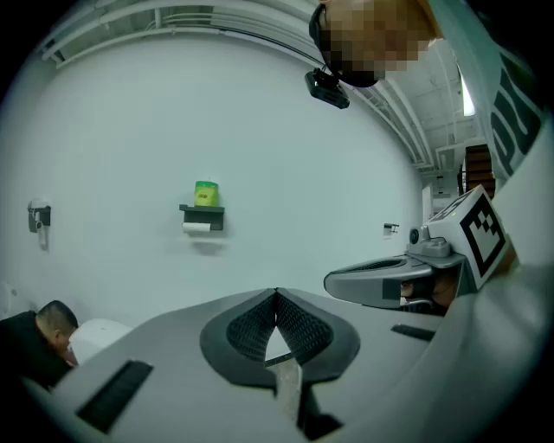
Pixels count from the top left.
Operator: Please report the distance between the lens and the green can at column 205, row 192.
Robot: 45.0 centimeters
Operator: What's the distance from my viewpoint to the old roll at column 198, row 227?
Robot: 44.1 centimeters
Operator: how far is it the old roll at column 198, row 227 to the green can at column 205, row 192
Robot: 13.6 centimeters
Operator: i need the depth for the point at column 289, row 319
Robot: 8.0 centimeters
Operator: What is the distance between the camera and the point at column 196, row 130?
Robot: 48.4 centimeters
